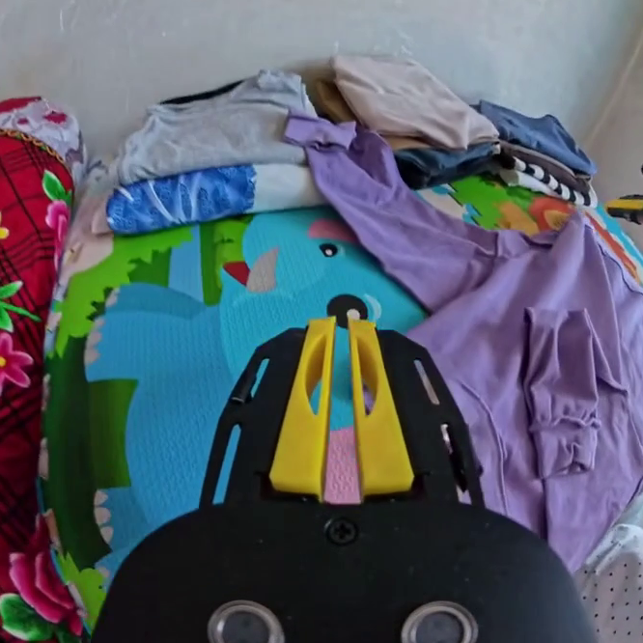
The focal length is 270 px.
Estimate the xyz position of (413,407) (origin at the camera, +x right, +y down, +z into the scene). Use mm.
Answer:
(28, 27, 78)

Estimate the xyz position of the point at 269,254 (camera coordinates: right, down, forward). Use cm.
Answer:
(-8.5, -10.8, 43.3)

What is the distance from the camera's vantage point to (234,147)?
41.9 centimetres

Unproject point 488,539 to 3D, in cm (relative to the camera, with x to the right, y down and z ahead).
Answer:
(3.3, 4.6, 3.9)

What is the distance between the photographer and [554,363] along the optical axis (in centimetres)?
29.7

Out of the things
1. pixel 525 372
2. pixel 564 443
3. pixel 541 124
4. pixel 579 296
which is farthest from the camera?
pixel 541 124

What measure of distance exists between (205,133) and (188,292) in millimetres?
327

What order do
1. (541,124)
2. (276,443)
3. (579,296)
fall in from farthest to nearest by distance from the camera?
1. (541,124)
2. (579,296)
3. (276,443)

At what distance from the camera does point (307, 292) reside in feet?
1.30

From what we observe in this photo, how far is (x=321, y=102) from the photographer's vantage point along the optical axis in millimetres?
592

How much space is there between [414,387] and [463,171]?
29.66 inches

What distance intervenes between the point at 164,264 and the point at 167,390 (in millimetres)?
219

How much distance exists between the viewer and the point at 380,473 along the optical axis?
0.204 ft

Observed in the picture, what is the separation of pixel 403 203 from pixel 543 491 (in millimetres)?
523

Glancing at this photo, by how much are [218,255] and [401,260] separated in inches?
11.61

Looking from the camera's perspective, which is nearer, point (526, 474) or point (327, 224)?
point (526, 474)

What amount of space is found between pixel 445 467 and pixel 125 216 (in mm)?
547

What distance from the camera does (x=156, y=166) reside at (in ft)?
1.24

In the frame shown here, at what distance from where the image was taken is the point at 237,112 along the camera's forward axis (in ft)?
1.52

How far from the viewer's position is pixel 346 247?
0.45 metres

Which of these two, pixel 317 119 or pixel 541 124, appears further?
pixel 541 124

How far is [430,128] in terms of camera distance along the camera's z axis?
476mm

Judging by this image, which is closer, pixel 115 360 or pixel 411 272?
pixel 115 360
